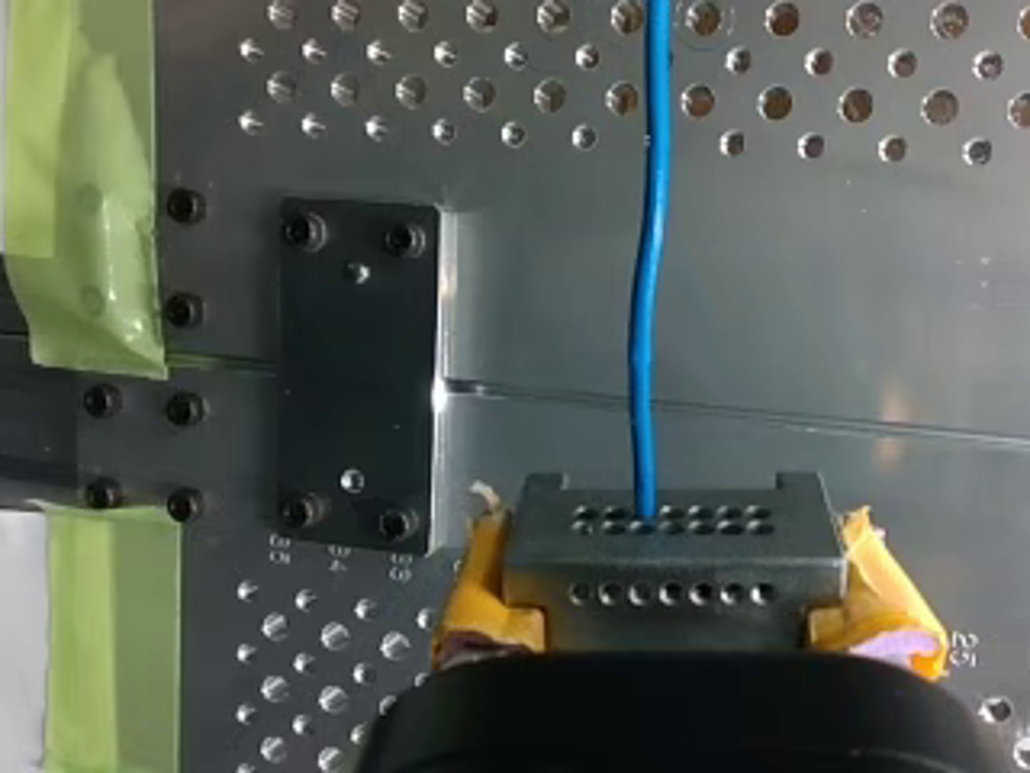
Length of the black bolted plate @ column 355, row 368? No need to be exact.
close to 98 mm
